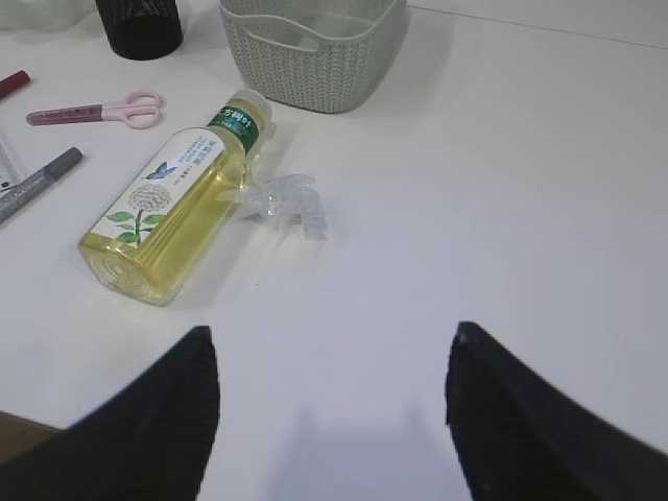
Query: With respect to the pen at pixel (24, 192), does a leftward slide of the gripper in the camera image move it toward it or away from it?
Result: toward it
Query: If you stood in front of the camera facing into its lens, which hand would be on the side of the pen at pixel (24, 192): right or left?
Result: right
